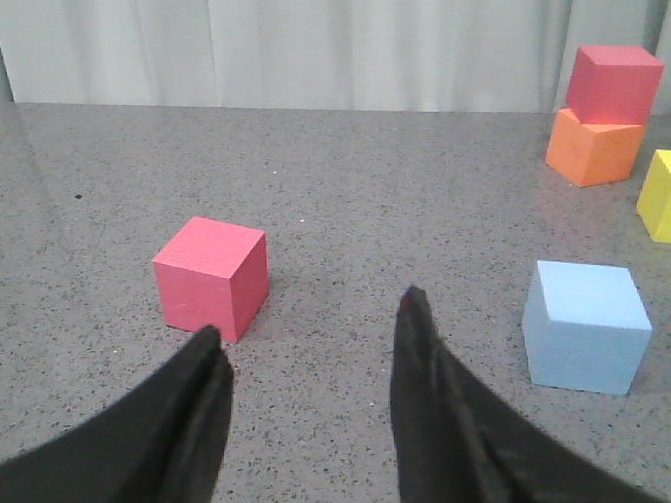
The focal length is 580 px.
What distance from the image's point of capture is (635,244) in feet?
1.70

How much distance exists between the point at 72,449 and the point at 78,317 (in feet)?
1.33

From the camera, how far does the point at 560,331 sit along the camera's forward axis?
35.8cm

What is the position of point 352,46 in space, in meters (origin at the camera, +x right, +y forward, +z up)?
(0.021, 0.725, 0.258)

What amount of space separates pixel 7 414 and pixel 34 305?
107 millimetres

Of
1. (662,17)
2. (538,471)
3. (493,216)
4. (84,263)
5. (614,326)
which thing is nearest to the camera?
(538,471)

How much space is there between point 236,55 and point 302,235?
33.0 cm

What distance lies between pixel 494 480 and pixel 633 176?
621 millimetres

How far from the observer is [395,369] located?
126 millimetres

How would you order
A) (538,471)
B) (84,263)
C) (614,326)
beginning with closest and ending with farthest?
(538,471) → (614,326) → (84,263)

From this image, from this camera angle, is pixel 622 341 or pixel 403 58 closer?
pixel 622 341

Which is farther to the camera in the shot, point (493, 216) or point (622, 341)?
point (493, 216)

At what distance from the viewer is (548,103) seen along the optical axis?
29.70 inches

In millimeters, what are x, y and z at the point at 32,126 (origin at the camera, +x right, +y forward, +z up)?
(-388, 733, 160)

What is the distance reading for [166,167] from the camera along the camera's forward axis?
25.24 inches

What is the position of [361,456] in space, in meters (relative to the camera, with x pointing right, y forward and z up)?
(0.015, 0.345, -0.121)

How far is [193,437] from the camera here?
3.59 inches

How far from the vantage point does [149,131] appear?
720 millimetres

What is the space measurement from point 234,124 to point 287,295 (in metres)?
0.35

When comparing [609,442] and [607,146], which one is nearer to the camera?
[609,442]

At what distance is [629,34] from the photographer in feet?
2.27

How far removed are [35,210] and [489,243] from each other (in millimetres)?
438

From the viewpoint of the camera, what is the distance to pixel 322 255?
50.7 centimetres
